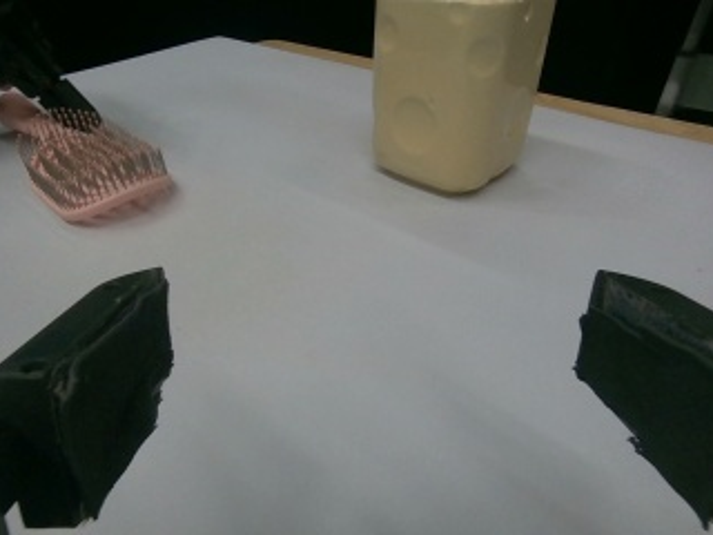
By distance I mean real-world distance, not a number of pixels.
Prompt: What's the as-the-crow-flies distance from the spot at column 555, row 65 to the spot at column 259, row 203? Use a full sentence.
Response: The spot at column 555, row 65 and the spot at column 259, row 203 are 167.0 centimeters apart.

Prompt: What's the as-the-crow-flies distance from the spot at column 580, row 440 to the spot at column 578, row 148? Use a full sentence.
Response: The spot at column 580, row 440 and the spot at column 578, row 148 are 25.7 centimeters apart.

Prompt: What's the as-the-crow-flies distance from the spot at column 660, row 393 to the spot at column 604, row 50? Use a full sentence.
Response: The spot at column 660, row 393 and the spot at column 604, row 50 are 167.8 centimeters apart.

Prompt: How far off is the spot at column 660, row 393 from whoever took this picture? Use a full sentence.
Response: In camera coordinates, the spot at column 660, row 393 has a depth of 7.5 centimeters.

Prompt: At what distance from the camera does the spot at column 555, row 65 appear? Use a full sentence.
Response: From the lens, the spot at column 555, row 65 is about 166.3 centimeters away.

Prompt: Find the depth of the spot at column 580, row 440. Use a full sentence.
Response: The distance from the camera to the spot at column 580, row 440 is 17.3 centimeters.

